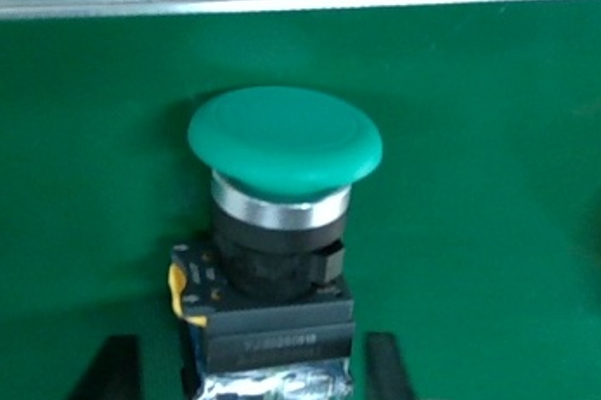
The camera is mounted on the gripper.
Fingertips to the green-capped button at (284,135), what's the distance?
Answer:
Roughly 6.5 cm.
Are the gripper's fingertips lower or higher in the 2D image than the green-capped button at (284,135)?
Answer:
Lower.
